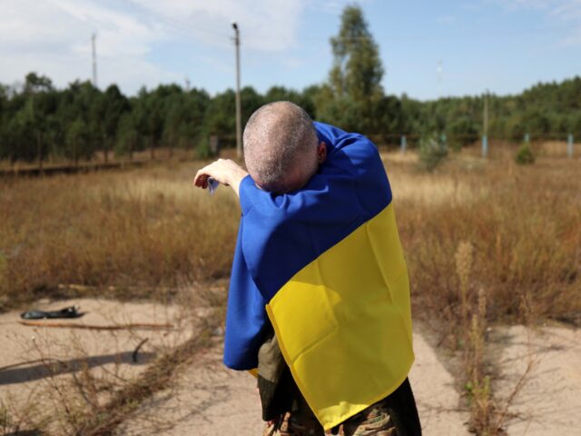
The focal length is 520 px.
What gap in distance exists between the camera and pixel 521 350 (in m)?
3.90

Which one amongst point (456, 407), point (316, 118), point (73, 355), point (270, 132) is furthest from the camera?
point (316, 118)

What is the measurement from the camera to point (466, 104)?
59.4 metres

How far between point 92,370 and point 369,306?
2.87 meters

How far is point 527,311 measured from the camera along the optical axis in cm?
371

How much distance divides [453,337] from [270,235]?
3137 millimetres

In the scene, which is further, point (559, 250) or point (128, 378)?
point (559, 250)

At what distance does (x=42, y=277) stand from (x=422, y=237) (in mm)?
4167

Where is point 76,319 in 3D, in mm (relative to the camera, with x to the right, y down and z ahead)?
(-1911, 905, 4664)

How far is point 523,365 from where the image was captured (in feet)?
12.1

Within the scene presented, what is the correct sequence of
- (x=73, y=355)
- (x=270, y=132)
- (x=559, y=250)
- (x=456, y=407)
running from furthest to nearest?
(x=559, y=250) > (x=73, y=355) > (x=456, y=407) > (x=270, y=132)

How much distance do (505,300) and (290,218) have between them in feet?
12.2

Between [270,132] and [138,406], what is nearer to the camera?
[270,132]

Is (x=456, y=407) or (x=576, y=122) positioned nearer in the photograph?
(x=456, y=407)

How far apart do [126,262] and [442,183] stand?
8140 mm

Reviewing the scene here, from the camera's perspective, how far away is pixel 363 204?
1455mm

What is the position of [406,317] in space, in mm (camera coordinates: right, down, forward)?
(349, 300, 1574)

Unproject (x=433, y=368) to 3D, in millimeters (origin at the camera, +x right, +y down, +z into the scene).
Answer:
(1019, 1071, 3719)

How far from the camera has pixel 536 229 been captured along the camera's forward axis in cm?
521

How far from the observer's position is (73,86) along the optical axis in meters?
45.5

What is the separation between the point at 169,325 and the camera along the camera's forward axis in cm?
446

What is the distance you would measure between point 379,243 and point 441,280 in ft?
11.3

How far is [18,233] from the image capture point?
21.6 ft
